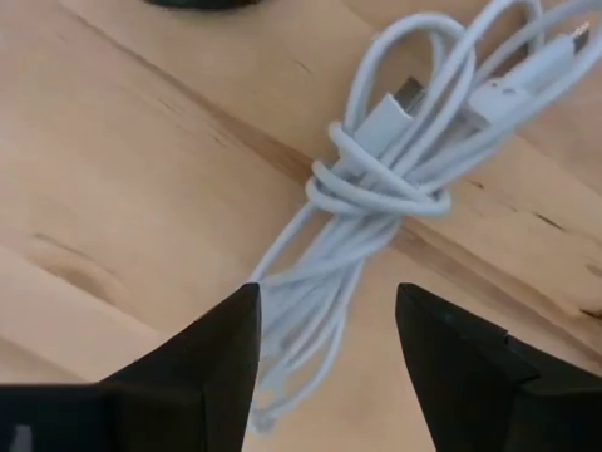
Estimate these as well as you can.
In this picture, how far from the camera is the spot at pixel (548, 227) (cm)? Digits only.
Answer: 14.3
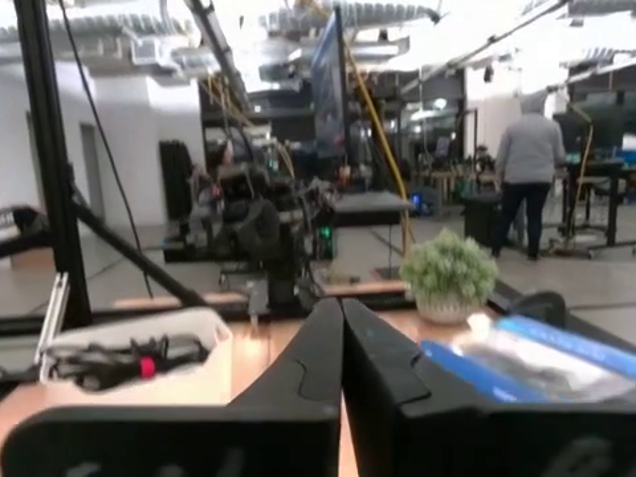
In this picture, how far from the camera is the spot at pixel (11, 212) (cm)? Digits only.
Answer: 82.6
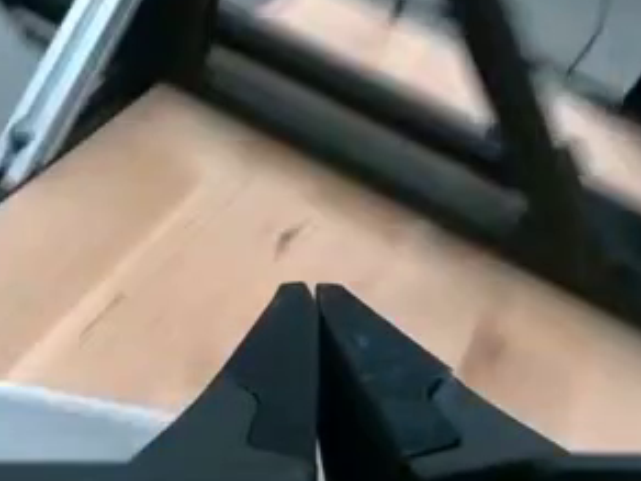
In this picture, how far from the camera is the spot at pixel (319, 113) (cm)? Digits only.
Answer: 36.5
